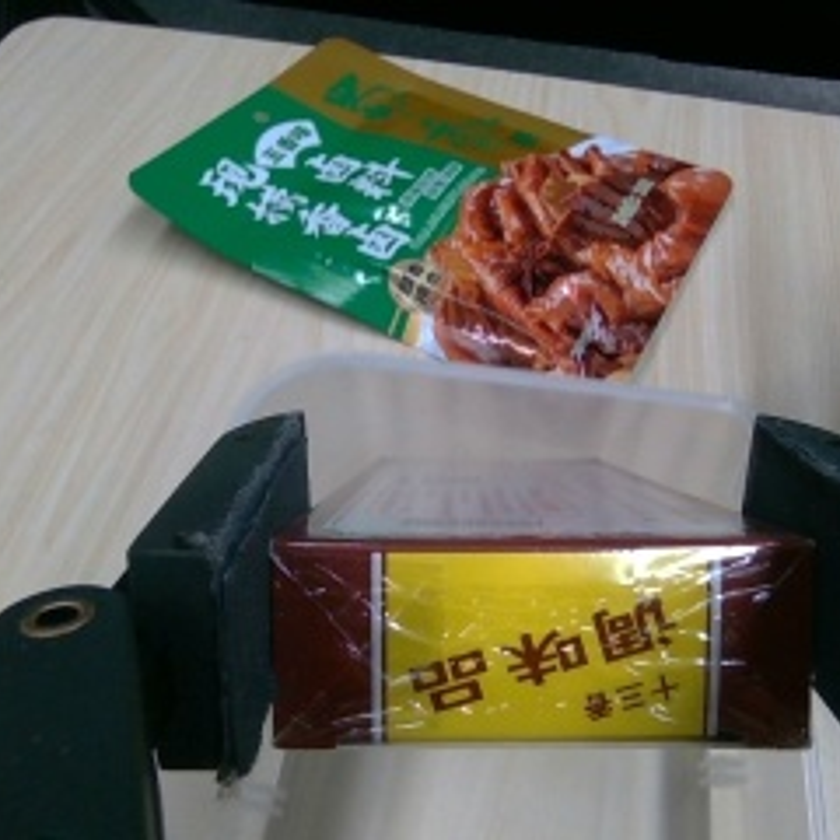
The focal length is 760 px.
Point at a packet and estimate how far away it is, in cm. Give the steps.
Location: (491, 232)
Edges: (197, 131), (673, 297)
Size in pixels = √((673 − 197)² + (297 − 131)²) = 504 px
True size ≈ 22.8 cm
Depth = focal length × true size ÷ size in pixels = 760 × 22.8 ÷ 504 = 34.4 cm
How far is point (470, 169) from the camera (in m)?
0.35
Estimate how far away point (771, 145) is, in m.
0.38
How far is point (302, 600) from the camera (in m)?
0.07
